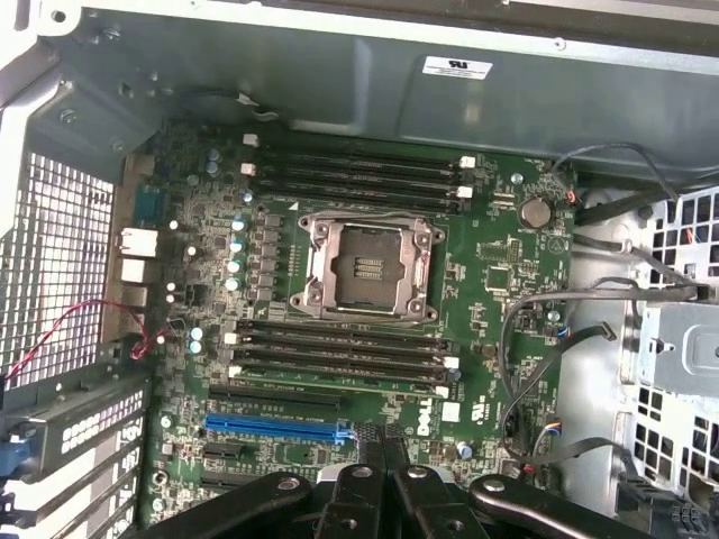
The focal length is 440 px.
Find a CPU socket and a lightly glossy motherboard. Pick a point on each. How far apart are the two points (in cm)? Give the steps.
CPU socket: at (367, 264), depth ~ 31.2 cm
Lightly glossy motherboard: at (343, 274), depth ~ 31.1 cm
Offset across the image ~ 1.9 cm
Depth offset = 31.2 - 31.1 = 0.1 cm
Distance = sqrt(offset across the image**2 + depth offset**2) = sqrt(1.9**2 + 0.1**2) = 1.9 cm
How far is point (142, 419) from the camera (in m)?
0.304
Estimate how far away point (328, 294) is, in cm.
30.5
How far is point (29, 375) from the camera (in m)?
0.216
